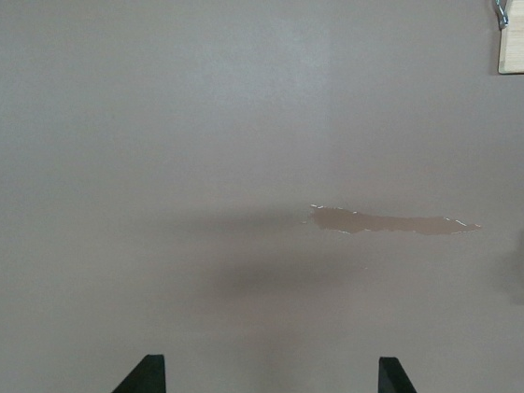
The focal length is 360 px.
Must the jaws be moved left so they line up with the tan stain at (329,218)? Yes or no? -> No.
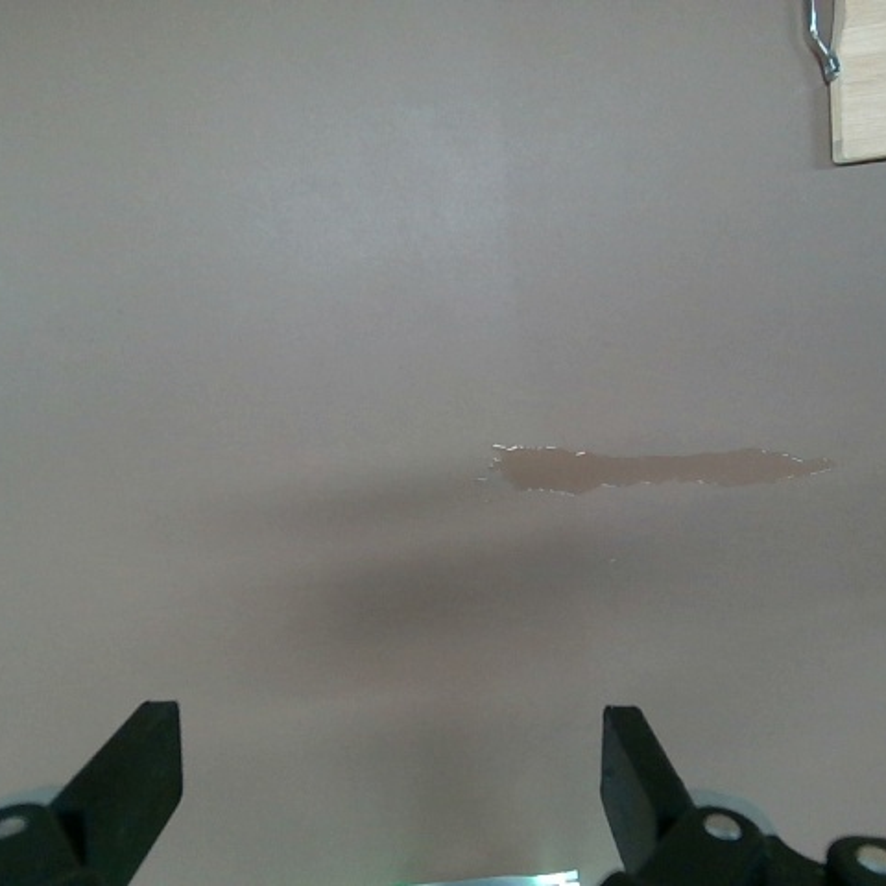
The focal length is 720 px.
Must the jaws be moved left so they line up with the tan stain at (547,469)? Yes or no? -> No.
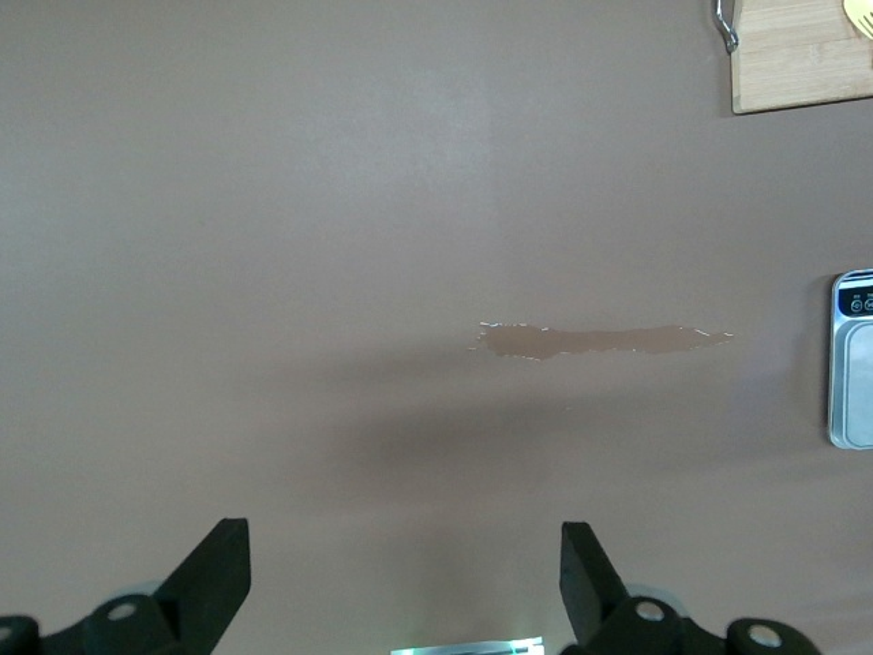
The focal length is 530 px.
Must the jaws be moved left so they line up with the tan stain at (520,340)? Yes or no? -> No.
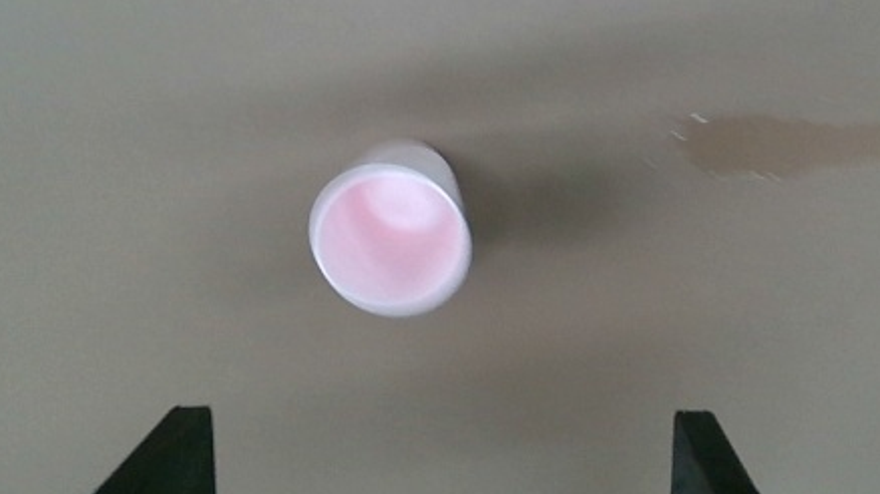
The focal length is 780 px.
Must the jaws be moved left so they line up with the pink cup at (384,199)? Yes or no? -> Yes.
